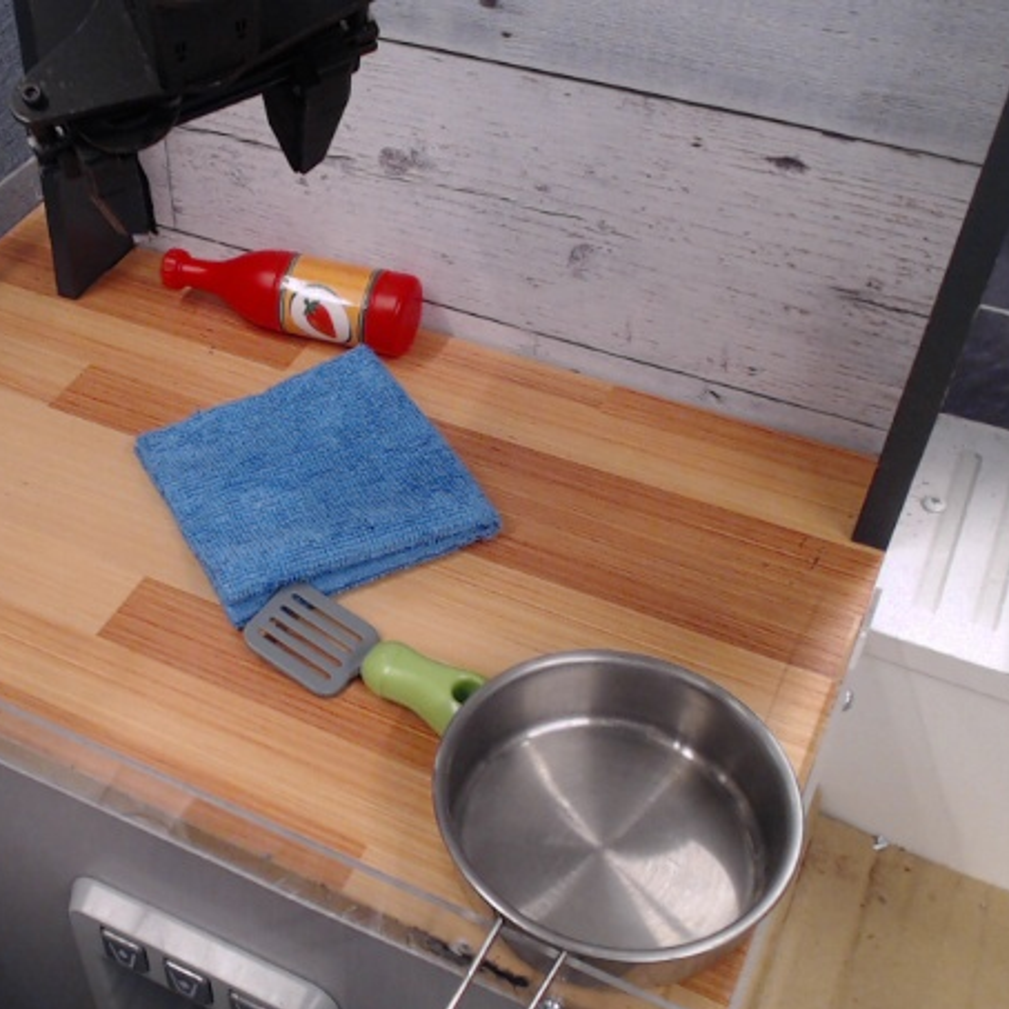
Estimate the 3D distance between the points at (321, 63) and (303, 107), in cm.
2.3
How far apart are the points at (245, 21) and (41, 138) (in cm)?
6.9
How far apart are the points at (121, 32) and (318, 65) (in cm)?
5.5
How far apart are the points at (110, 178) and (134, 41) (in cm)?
3.7
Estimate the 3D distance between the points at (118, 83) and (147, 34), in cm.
1.8
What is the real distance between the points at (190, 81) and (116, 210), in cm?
5.1
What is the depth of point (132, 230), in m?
0.41
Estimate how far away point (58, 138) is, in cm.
36.7
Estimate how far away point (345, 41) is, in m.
0.38
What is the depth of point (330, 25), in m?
0.38
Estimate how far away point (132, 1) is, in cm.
34.5
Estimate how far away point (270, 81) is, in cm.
38.3
